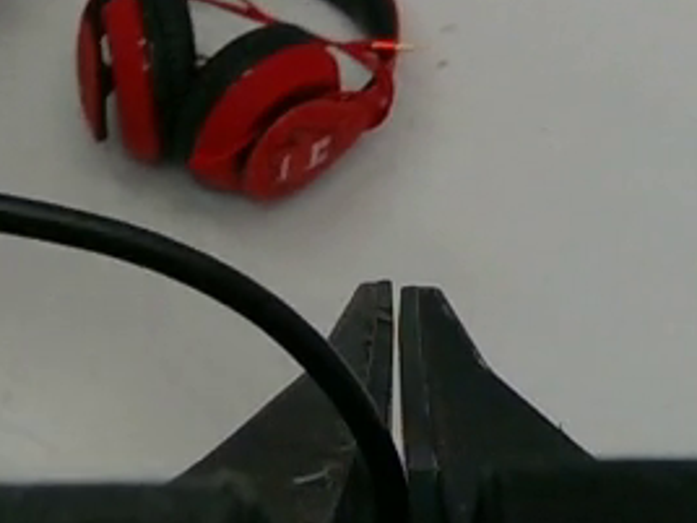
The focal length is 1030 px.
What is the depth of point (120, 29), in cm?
47.0
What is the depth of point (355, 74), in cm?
53.0
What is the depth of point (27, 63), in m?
0.56
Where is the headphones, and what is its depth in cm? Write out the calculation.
Pixel: (263, 115)
Endpoints: (85, 11), (393, 88)
Apparent size = √((393 − 85)² + (88 − 11)²) = 317 px
Physical size ≈ 15.5 cm
Distance from the camera = focal length × physical size / apparent size = 1030 × 15.5 / 317 = 50.4 cm
